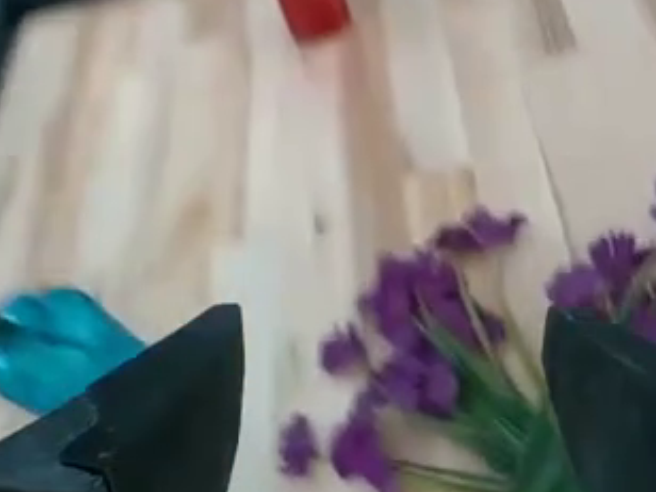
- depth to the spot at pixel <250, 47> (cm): 56
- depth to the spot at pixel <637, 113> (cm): 43
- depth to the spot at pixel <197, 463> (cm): 8
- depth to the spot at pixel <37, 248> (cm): 50
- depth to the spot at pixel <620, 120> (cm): 43
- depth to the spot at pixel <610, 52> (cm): 46
